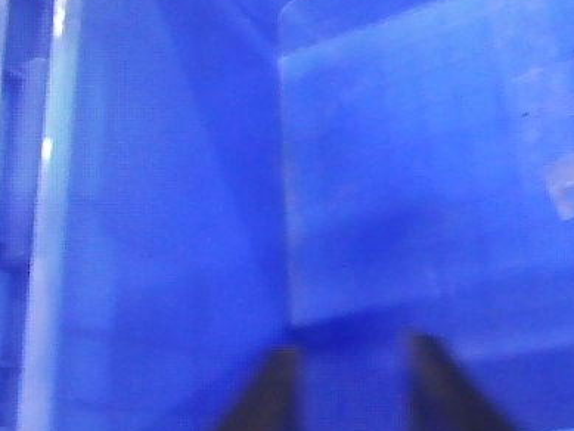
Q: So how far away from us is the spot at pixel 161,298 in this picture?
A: 32.5 cm
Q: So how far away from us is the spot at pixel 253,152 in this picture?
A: 42.0 cm
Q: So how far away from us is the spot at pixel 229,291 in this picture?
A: 36.7 cm
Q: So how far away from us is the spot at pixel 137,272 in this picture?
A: 31.7 cm
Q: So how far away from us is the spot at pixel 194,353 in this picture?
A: 33.2 cm
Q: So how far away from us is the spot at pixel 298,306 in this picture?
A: 41.1 cm
